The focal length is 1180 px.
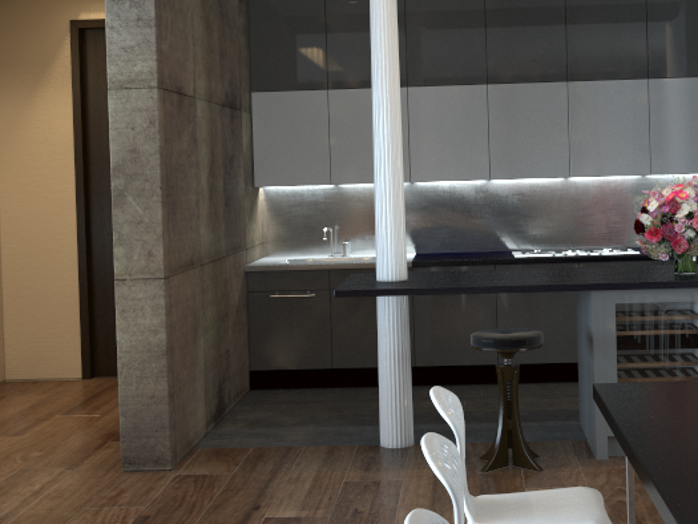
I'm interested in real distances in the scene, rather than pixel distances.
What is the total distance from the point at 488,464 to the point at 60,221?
4.63 m

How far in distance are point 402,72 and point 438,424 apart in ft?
9.39

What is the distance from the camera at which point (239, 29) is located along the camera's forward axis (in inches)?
337

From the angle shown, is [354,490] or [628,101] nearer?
[354,490]

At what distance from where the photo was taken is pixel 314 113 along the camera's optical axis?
886 centimetres

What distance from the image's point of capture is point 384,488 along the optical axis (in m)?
5.84

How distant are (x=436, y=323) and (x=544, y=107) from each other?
71.3 inches

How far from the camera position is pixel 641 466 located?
321cm

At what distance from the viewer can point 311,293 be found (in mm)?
8548

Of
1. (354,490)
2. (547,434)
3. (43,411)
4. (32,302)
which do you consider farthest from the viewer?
(32,302)

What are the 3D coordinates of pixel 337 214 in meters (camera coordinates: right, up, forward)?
(-0.09, 0.37, 9.28)

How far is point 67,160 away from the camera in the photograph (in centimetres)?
932

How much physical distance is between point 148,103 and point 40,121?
11.0ft

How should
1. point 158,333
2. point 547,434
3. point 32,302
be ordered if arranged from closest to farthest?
point 158,333
point 547,434
point 32,302

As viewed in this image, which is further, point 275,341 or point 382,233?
point 275,341

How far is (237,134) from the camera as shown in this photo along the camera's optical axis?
839cm

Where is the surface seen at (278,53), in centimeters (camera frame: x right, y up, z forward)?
(-53, 157, 885)

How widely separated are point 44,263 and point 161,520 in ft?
14.3

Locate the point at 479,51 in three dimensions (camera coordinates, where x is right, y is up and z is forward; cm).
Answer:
(97, 158, 871)

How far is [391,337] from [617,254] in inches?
97.5

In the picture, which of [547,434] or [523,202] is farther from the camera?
[523,202]

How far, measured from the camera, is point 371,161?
29.0 ft

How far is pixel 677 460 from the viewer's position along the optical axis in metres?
3.22
